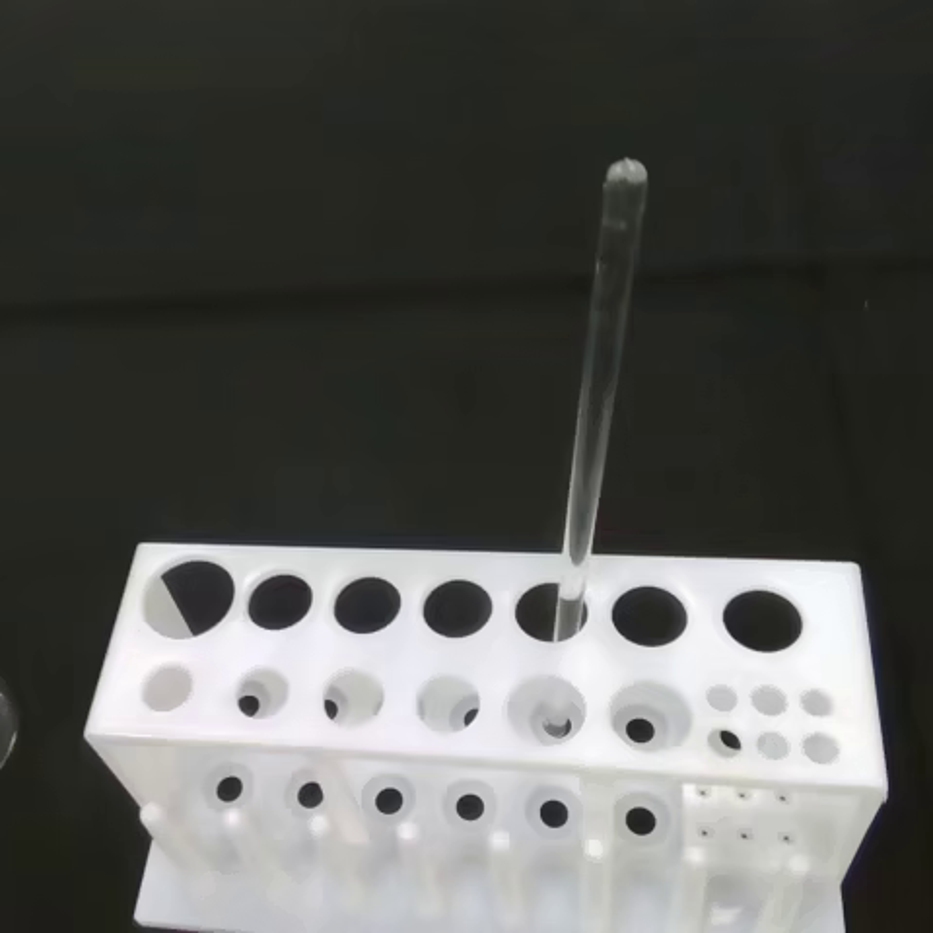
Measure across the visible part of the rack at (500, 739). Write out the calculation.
Actual size ≈ 22.6 cm
Opposite edges: (84, 735), (883, 753)
Size in pixels = sqrt((883 - 84)^2 + (753 - 735)^2) = 799 px
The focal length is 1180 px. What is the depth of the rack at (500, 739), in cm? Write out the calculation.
Depth = focal length * actual size / size in pixels = 1180 * 22.6 / 799 = 33.4 cm
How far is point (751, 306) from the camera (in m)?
0.534
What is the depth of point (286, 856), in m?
0.398
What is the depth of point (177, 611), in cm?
40.9
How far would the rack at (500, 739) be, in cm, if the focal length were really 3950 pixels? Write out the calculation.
Depth = focal length * actual size / size in pixels = 3950 * 22.6 / 799 = 111.7 cm
